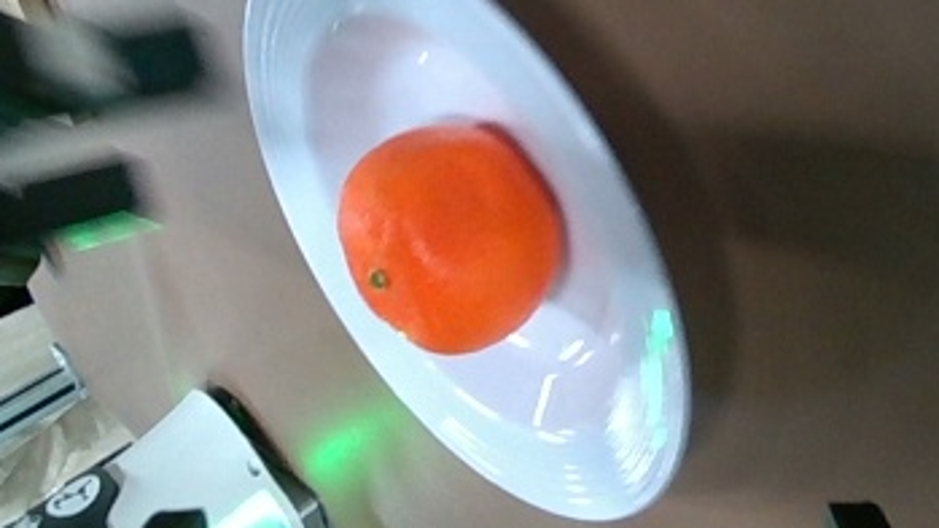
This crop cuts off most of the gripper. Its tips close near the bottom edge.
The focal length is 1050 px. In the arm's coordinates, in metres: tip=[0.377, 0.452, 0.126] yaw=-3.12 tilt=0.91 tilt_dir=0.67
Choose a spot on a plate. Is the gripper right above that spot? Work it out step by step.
Plate: pixel (372, 44)
Going straight down, the gripper lands at: (931, 180)
Error right in the picture ≈ -0.191 m
Error up in the picture ≈ -0.032 m, after correcting for the viewing angle (in raw pixels, the point is above the landing spot)
Picture right, in the arm's axes = (cos(yaw), sin(yaw)) = (cos(-3.12), sin(-3.12)) = (-1.000, -0.022)
Picture up, in the arm's axes = (-sin(yaw), cos(yaw)) = (0.022, -1.000)
Move = error right * picture right + error up * picture up = -0.191 * (-1.000, -0.022) + (-0.032) * (0.022, -1.000) = (0.190, 0.036) m
Target = tip + move = (0.377, 0.452) + (0.190, 0.036) = (0.567, 0.488) m
Distance to move = sqrt(0.190^2 + 0.036^2) = 0.193 m
Lined up (within 0.02 m)? 0.193 >= 0.02, so no
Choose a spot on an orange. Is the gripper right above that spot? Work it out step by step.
Orange: pixel (450, 216)
Going straight down, the gripper lands at: (931, 180)
Error right in the picture ≈ -0.126 m
Error up in the picture ≈ -0.057 m
Picture right, in the arm's axes = (cos(yaw), sin(yaw)) = (cos(-3.12), sin(-3.12)) = (-1.000, -0.022)
Picture up, in the arm's axes = (-sin(yaw), cos(yaw)) = (0.022, -1.000)
Move = error right * picture right + error up * picture up = -0.126 * (-1.000, -0.022) + (-0.057) * (0.022, -1.000) = (0.125, 0.060) m
Target = tip + move = (0.377, 0.452) + (0.125, 0.060) = (0.502, 0.512) m
Distance to move = sqrt(0.125^2 + 0.060^2) = 0.139 m
Lined up (within 0.02 m)? 0.139 >= 0.02, so no
